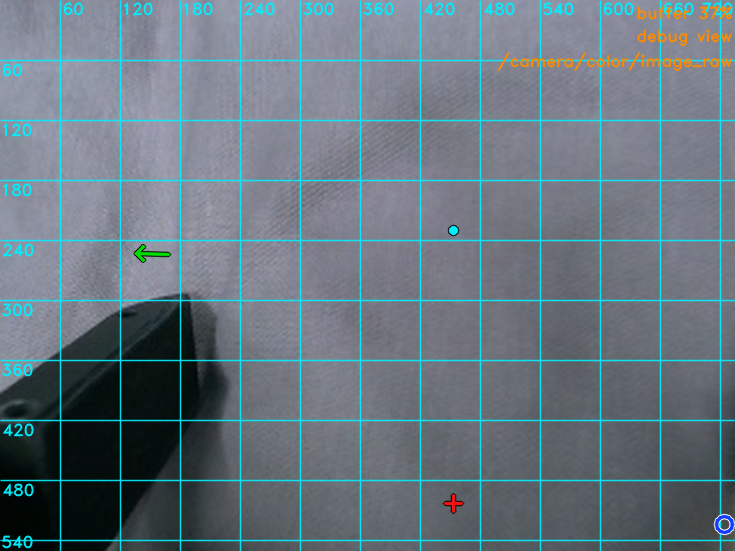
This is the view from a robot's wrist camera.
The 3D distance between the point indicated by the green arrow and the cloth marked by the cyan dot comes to 56 mm.
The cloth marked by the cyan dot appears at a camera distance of 77 mm.
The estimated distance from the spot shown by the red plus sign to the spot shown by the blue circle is 40 mm.
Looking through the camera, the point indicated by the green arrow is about 90 mm away.
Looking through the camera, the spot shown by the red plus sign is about 70 mm away.
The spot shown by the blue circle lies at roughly 70 mm from the camera.
